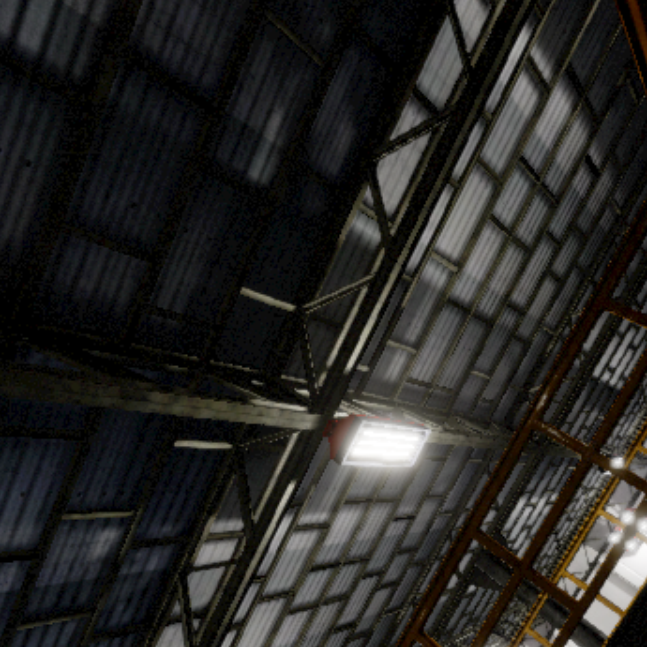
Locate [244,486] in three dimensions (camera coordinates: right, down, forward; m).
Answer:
(-0.95, 2.06, 7.45)

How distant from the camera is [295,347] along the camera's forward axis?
784 centimetres

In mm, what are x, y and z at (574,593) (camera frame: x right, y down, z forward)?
(11492, 12348, 24531)

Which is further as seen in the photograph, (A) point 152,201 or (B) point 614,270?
(A) point 152,201

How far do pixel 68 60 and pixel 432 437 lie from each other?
615cm

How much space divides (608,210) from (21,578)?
11892mm

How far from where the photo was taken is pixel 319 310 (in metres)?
7.87

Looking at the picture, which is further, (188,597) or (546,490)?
(546,490)

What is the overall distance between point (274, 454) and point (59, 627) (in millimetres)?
3254

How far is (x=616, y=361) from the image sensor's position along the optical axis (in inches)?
668

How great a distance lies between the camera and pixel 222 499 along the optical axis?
7793mm

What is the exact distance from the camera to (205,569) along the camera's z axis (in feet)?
24.9

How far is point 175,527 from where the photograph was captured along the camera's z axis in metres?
7.69

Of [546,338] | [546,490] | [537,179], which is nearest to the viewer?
[537,179]

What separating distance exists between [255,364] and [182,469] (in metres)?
1.54

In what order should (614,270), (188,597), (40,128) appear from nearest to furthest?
(614,270), (40,128), (188,597)

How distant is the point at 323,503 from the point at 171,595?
9.15 feet

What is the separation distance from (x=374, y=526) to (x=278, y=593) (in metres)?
2.30

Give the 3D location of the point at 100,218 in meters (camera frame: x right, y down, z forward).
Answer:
(-1.83, -0.82, 5.70)

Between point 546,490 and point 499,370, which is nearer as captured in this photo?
point 499,370

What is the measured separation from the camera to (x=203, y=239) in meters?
6.42

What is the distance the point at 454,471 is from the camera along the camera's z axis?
12.6 meters

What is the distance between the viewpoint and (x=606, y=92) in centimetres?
1033
